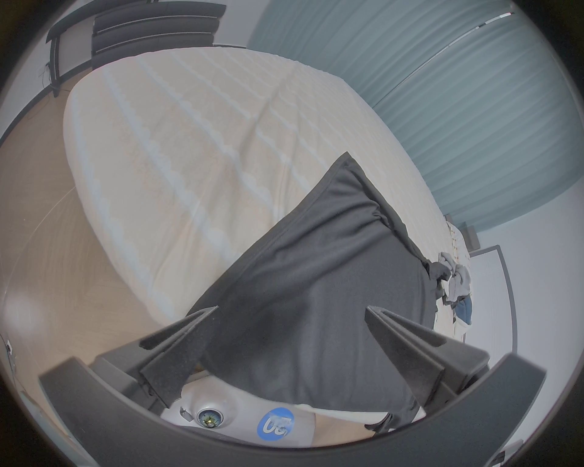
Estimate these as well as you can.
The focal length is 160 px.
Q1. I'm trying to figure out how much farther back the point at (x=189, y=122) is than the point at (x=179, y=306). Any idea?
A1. 49 mm.

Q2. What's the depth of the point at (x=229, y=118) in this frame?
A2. 191 mm.

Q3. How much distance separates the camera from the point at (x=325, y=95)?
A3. 443 mm.

